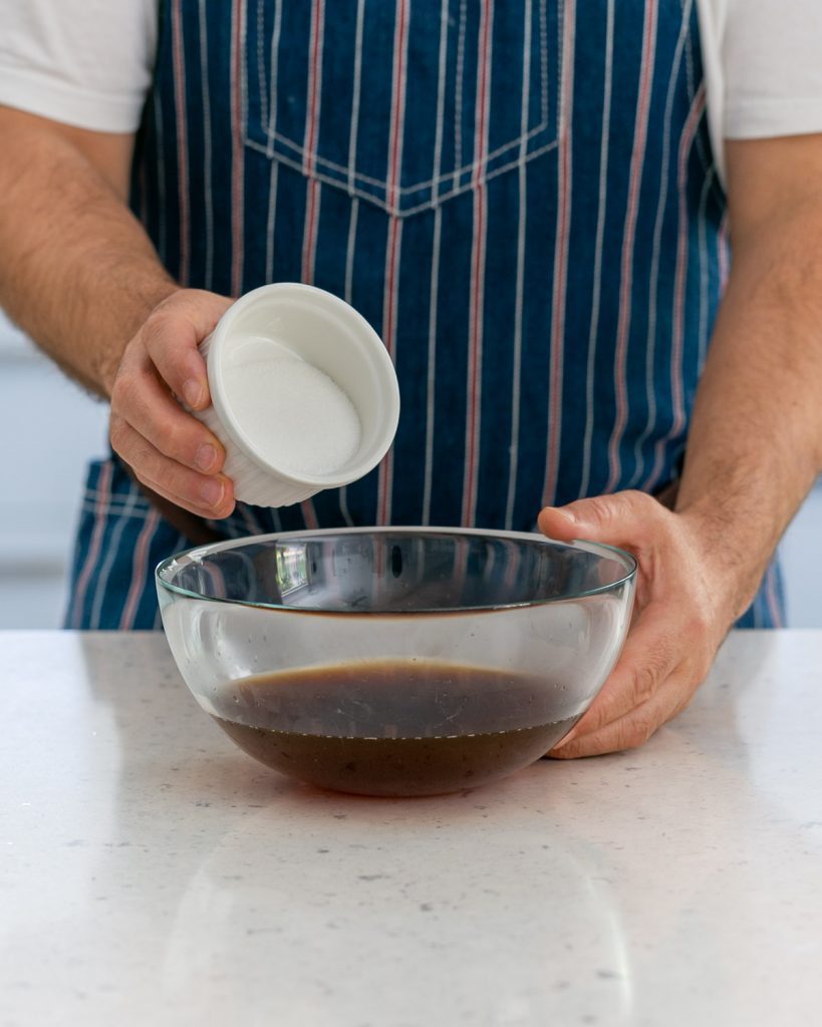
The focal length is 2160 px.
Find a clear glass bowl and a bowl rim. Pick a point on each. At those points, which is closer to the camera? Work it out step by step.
Clear glass bowl: at (394, 647), depth ≈ 88.3 cm
Bowl rim: at (392, 529), depth ≈ 102.1 cm
Compare the depths: 88.3 < 102.1
Closer to the camera: clear glass bowl
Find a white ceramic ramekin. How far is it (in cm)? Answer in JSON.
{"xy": [320, 348], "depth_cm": 99.9}
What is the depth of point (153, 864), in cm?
85.9
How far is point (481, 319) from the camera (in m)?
1.309
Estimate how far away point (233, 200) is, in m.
1.315
